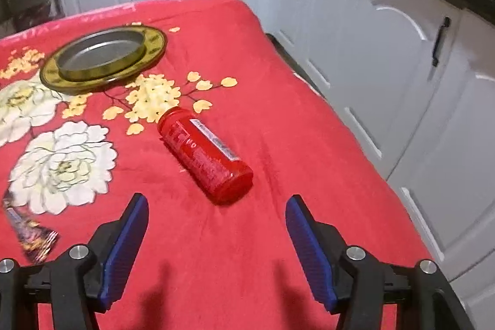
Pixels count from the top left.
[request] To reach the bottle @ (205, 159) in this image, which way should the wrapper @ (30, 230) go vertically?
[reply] Up
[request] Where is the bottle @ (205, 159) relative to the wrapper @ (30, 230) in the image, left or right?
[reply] Right
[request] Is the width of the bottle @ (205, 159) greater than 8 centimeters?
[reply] No
